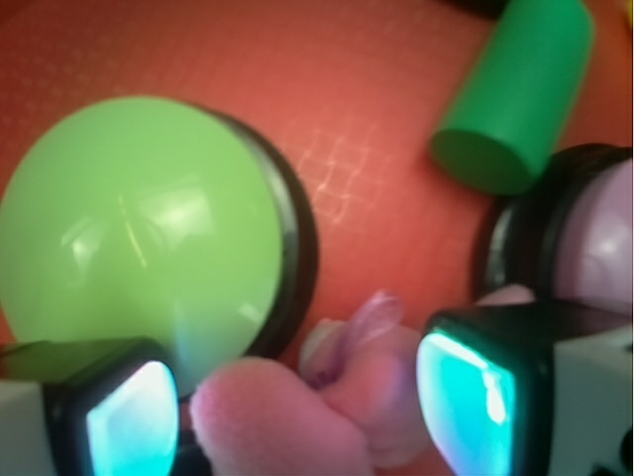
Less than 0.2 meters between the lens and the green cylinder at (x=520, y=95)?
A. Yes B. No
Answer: A.
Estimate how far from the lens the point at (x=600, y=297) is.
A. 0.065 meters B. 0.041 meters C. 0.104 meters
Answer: A.
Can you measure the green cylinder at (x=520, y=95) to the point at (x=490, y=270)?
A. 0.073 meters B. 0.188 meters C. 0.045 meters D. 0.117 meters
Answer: C.
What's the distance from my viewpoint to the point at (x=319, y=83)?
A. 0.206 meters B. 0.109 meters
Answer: B.
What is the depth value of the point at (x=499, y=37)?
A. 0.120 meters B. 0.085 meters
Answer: B.
